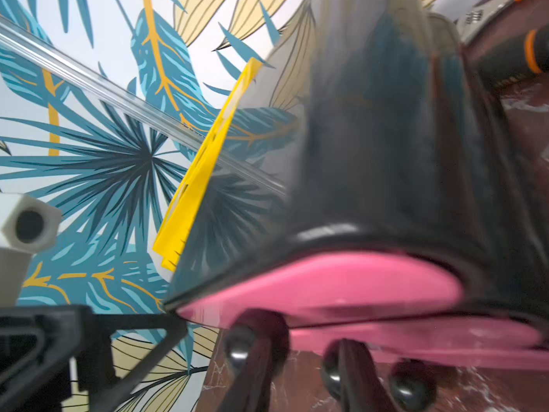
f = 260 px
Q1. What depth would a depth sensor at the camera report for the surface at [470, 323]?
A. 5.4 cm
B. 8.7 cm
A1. B

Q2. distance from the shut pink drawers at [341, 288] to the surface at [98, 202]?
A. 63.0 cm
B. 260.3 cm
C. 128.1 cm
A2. A

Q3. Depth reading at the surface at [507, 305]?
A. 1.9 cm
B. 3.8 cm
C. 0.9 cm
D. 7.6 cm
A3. D

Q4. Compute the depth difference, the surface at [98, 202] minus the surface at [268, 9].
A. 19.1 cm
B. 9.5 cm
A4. A

